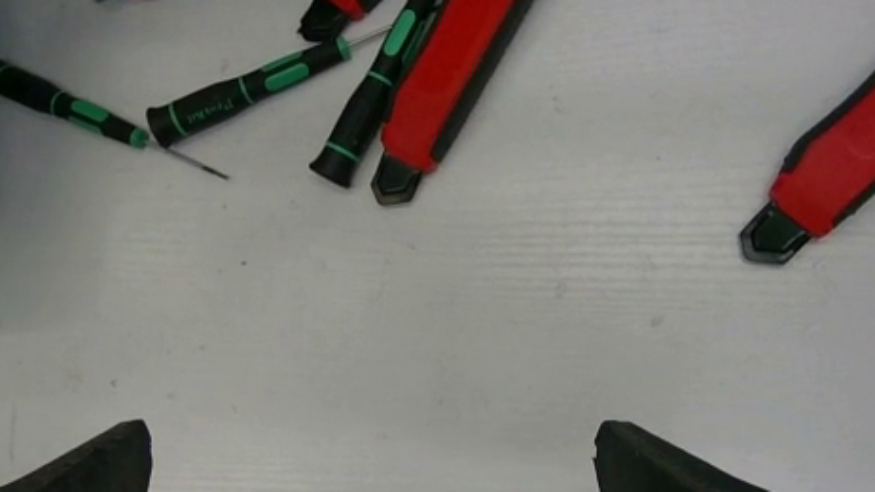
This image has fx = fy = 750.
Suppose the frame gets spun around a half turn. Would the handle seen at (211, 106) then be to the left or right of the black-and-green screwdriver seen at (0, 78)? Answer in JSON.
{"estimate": "left"}

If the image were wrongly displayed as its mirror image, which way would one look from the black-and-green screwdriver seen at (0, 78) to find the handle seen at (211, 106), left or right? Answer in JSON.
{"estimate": "left"}

